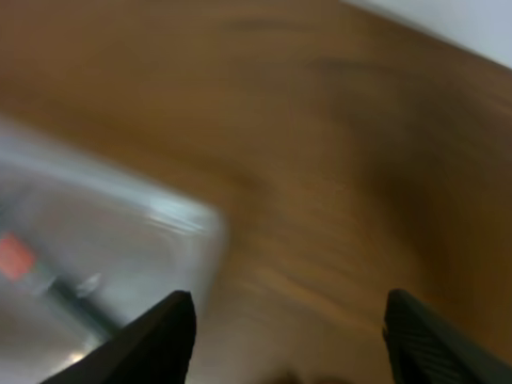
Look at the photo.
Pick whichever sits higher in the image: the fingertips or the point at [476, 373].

the fingertips

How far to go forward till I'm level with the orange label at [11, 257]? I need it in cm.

18.5

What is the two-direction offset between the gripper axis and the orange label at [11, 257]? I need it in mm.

left 250, down 114

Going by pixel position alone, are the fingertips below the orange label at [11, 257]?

yes

